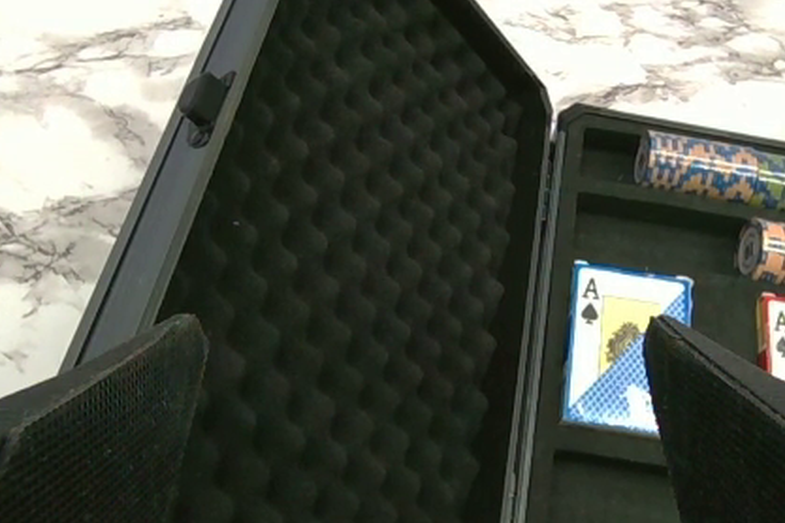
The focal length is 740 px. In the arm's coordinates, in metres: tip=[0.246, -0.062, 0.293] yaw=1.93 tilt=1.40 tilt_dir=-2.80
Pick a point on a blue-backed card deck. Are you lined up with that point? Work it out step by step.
Blue-backed card deck: pixel (614, 300)
Where the gripper would land if lowered vertically: (401, 517)
Gap right in the picture ~ 0.112 m
Gap up in the picture ~ 0.115 m
Picture right, in the arm's axes = (cos(yaw), sin(yaw)) = (cos(1.93), sin(1.93)) = (-0.352, 0.936)
Picture up, in the arm's axes = (-sin(yaw), cos(yaw)) = (-0.936, -0.352)
Move = gap right * picture right + gap up * picture up = 0.112 * (-0.352, 0.936) + 0.115 * (-0.936, -0.352) = (-0.147, 0.064) m
Target = tip + move = (0.246, -0.062) + (-0.147, 0.064) = (0.099, 0.002) m
Distance to move = sqrt((-0.147)**2 + 0.064**2) = 0.160 m
Lined up (within 0.02 m)? 0.160 >= 0.02, so no
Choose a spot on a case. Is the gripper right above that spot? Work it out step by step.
Case: pixel (368, 211)
Where the gripper would land if lowered vertically: (401, 517)
Gap right in the picture ~ -0.022 m
Gap up in the picture ~ 0.126 m
Picture right, in the arm's axes = (cos(yaw), sin(yaw)) = (cos(1.93), sin(1.93)) = (-0.352, 0.936)
Picture up, in the arm's axes = (-sin(yaw), cos(yaw)) = (-0.936, -0.352)
Move = gap right * picture right + gap up * picture up = -0.022 * (-0.352, 0.936) + 0.126 * (-0.936, -0.352) = (-0.110, -0.065) m
Target = tip + move = (0.246, -0.062) + (-0.110, -0.065) = (0.136, -0.127) m
Distance to move = sqrt((-0.110)**2 + (-0.065)**2) = 0.128 m
Lined up (within 0.02 m)? 0.128 >= 0.02, so no
